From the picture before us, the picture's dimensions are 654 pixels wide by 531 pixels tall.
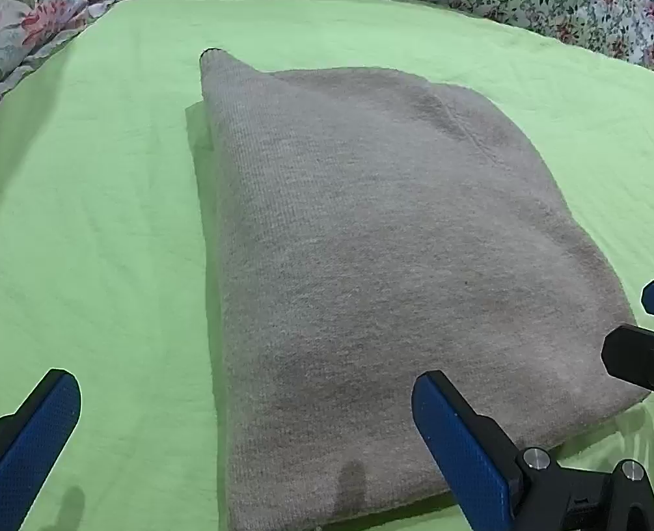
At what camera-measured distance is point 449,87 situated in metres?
0.294

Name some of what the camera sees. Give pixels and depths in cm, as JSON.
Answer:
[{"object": "green sheet", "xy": [27, 243], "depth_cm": 22.4}, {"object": "grey knitted garment", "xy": [384, 269], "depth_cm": 17.8}]

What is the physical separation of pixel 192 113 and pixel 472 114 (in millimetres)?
229

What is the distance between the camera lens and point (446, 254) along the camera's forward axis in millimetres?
190

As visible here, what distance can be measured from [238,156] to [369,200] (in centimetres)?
7.7

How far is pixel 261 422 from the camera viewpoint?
152mm

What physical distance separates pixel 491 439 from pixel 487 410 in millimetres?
87

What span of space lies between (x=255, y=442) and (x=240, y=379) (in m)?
0.028

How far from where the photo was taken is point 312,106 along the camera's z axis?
0.249m

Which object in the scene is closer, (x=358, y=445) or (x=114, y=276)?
(x=358, y=445)

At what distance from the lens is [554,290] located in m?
0.197

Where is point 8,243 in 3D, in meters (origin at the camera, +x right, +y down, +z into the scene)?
(-0.224, -0.015, 0.221)

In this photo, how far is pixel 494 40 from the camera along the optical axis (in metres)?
0.463

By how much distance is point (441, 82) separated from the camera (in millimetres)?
385

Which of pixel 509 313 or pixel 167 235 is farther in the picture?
pixel 167 235

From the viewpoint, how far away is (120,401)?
0.176 metres

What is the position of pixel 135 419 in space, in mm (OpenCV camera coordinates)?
(-92, 78, 172)

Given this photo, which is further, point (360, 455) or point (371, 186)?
point (371, 186)
